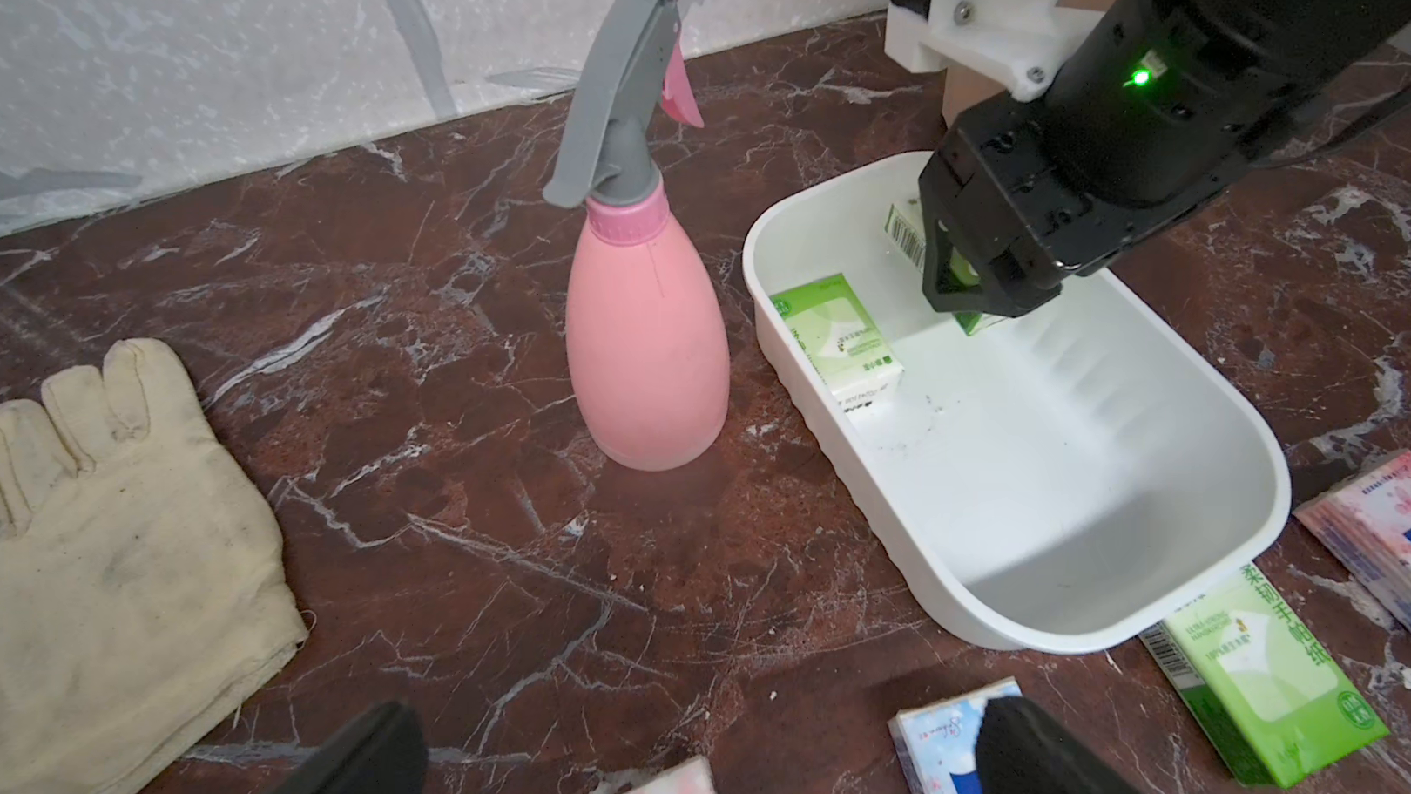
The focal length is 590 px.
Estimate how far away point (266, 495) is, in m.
0.325
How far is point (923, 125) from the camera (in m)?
0.460
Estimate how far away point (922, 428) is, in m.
0.324
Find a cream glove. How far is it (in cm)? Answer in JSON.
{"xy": [105, 539], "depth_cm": 30.7}
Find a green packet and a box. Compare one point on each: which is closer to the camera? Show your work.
Green packet: at (1261, 685), depth ~ 23.3 cm
Box: at (826, 318), depth ~ 32.6 cm
Compare the depths: 23.3 < 32.6
Closer: green packet
